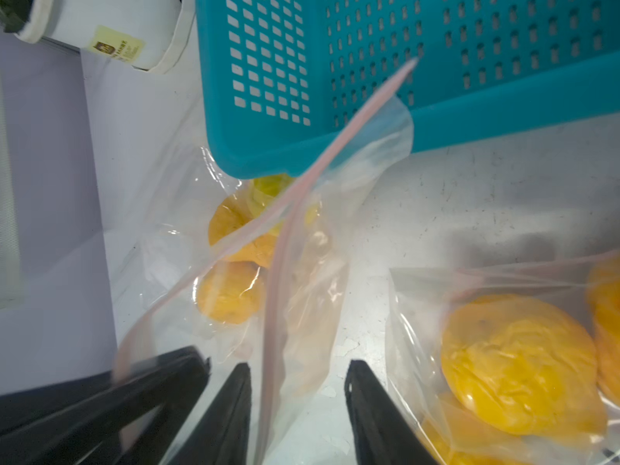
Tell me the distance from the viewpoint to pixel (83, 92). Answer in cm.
about 54.8cm
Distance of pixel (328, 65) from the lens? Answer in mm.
about 238mm
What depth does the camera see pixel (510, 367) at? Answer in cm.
about 13.6cm
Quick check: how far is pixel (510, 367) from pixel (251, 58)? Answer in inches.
about 9.5in
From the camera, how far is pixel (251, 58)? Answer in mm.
about 191mm
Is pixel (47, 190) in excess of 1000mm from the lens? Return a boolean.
false
